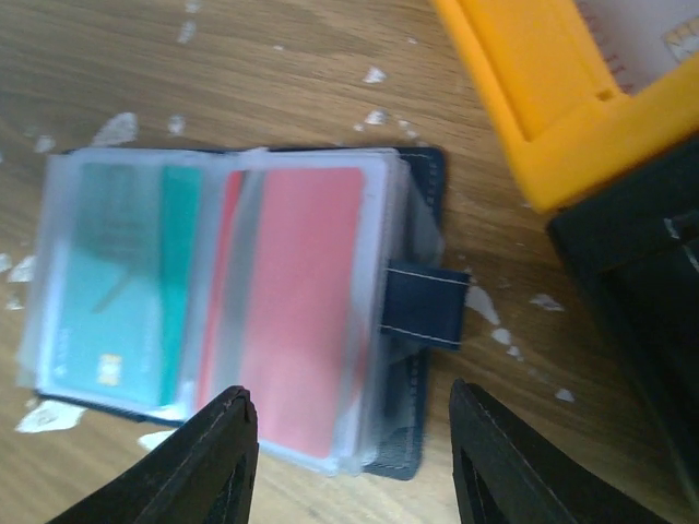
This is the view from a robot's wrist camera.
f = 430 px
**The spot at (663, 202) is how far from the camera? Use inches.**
It's about 3.1 in away.

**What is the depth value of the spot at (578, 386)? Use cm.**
I'd say 12.0 cm.

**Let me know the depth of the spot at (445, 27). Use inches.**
Depth: 5.5 in.

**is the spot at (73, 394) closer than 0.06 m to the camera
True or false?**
False

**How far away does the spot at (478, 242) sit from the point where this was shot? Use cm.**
13.1 cm.

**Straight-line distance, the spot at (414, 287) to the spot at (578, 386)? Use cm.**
Just about 5.5 cm.

